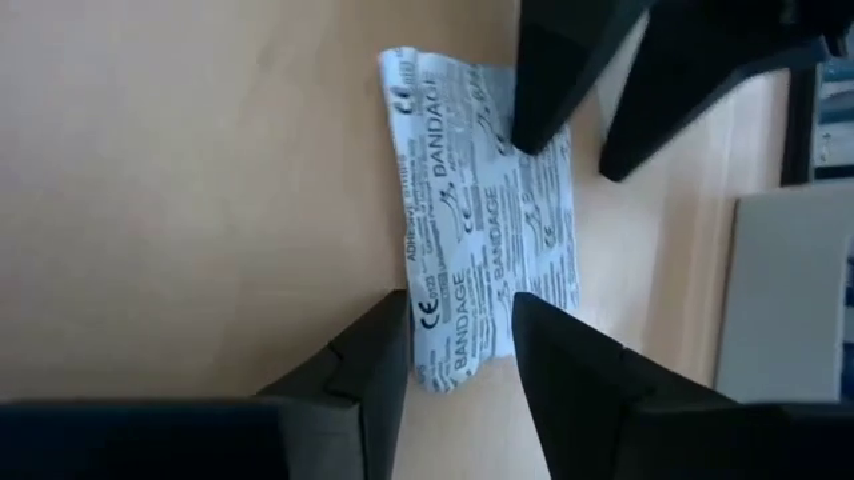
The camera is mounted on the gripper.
Question: The white printed bandage packet: still ahead of the fingertips after they advance 1 centimetre in the direction they face?
Answer: Yes.

